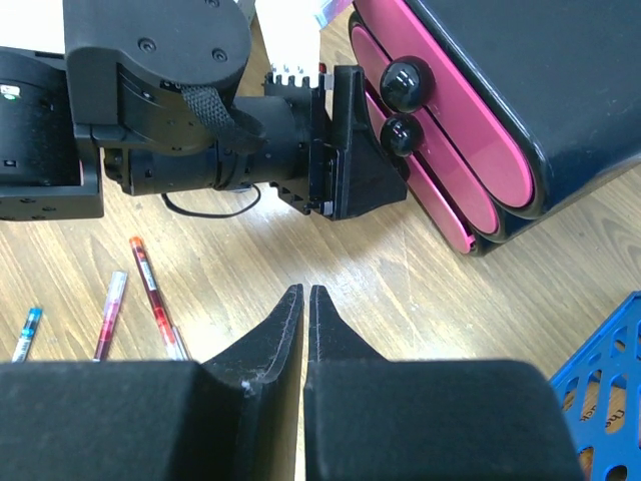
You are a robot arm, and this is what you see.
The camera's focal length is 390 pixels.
Where is the blue pen at 34,316 left-right relative to the gripper fingers, and how far? Report lengths in cm. Roughly is fine.
left 28
The red pen at 174,351 on the left side of the tool? (yes/no)
Yes.
Along the line the hand is pointing, how far ahead of the fingertips does the red pen at 174,351 lie? Report lengths in cm. Roughly is fine.
7
